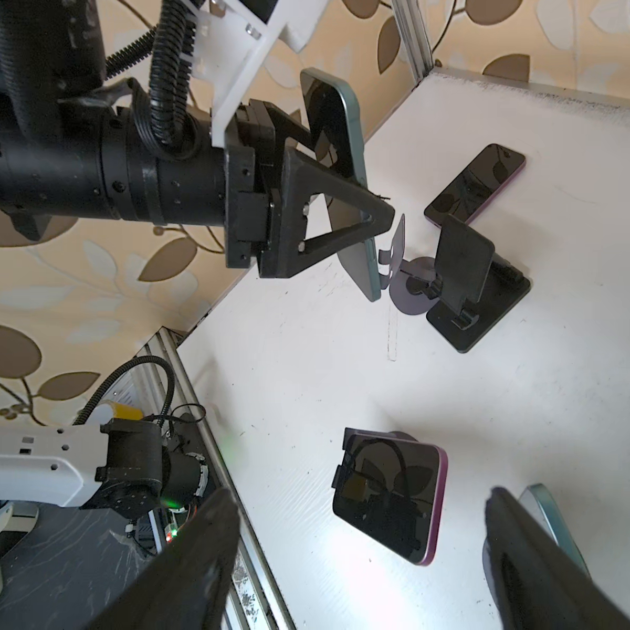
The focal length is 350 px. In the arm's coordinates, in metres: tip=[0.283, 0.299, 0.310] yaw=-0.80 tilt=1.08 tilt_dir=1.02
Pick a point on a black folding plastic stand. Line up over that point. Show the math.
Black folding plastic stand: at (472, 283)
Going straight down, the gripper lands at: (495, 536)
Offset right in the picture ~ 0.026 m, ignoring height (the point only appears left of the landing spot because of the viewpoint)
Offset up in the picture ~ 0.203 m
Picture right, in the arm's axes = (cos(yaw), sin(yaw)) = (cos(-0.80), sin(-0.80)) = (0.697, -0.717)
Picture up, in the arm's axes = (-sin(yaw), cos(yaw)) = (0.717, 0.697)
Move = offset right * picture right + offset up * picture up = 0.026 * (0.697, -0.717) + 0.203 * (0.717, 0.697) = (0.164, 0.123) m
New position = tip + move = (0.283, 0.299) + (0.164, 0.123) = (0.447, 0.422) m
Distance to move = sqrt(0.164**2 + 0.123**2) = 0.205 m
Lined up to begin with (within 0.02 m)? 0.205 >= 0.02, so no
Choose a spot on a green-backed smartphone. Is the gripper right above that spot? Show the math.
Green-backed smartphone: at (357, 264)
Going straight down, the gripper lands at: (495, 536)
Offset right in the picture ~ -0.047 m
Offset up in the picture ~ 0.163 m
Picture right, in the arm's axes = (cos(yaw), sin(yaw)) = (cos(-0.80), sin(-0.80)) = (0.697, -0.717)
Picture up, in the arm's axes = (-sin(yaw), cos(yaw)) = (0.717, 0.697)
Move = offset right * picture right + offset up * picture up = -0.047 * (0.697, -0.717) + 0.163 * (0.717, 0.697) = (0.084, 0.147) m
New position = tip + move = (0.283, 0.299) + (0.084, 0.147) = (0.367, 0.446) m
Distance to move = sqrt(0.084**2 + 0.147**2) = 0.169 m
Lined up (within 0.02 m)? 0.169 >= 0.02, so no
